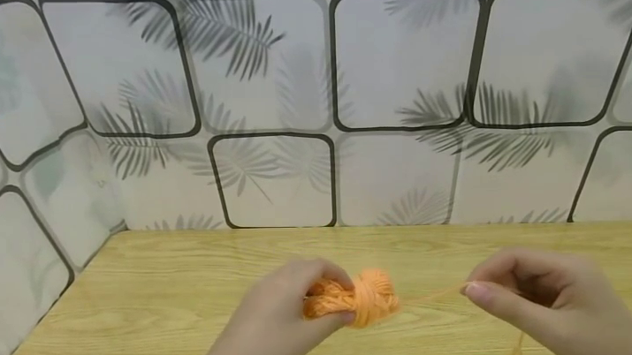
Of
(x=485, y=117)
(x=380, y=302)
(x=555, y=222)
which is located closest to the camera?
(x=380, y=302)

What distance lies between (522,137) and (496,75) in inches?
4.36

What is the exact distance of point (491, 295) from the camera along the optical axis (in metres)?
0.23

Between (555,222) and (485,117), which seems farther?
(555,222)

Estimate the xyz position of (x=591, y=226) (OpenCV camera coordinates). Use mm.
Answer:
(451, 89, 674)

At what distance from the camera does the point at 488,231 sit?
689mm

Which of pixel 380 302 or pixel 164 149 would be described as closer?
pixel 380 302

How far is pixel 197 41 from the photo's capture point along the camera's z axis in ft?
1.95

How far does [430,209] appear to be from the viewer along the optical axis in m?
0.70

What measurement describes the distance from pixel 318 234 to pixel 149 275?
0.28 m

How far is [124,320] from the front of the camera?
553mm

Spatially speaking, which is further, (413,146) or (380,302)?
(413,146)

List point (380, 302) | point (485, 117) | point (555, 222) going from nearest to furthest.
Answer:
1. point (380, 302)
2. point (485, 117)
3. point (555, 222)

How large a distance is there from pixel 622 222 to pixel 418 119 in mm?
401

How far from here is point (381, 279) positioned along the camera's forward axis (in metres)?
0.36

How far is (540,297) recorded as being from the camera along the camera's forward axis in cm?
25.6

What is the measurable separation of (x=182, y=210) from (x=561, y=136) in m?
0.61

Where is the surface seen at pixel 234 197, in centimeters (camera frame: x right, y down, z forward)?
(-13.6, 3.8, 71.5)

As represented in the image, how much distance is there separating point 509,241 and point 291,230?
0.36 m

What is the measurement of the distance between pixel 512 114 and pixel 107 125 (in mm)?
586

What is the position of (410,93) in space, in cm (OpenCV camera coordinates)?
(13.3, -12.8, 61.4)

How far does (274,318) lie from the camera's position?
0.28 meters

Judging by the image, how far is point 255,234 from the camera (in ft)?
2.40
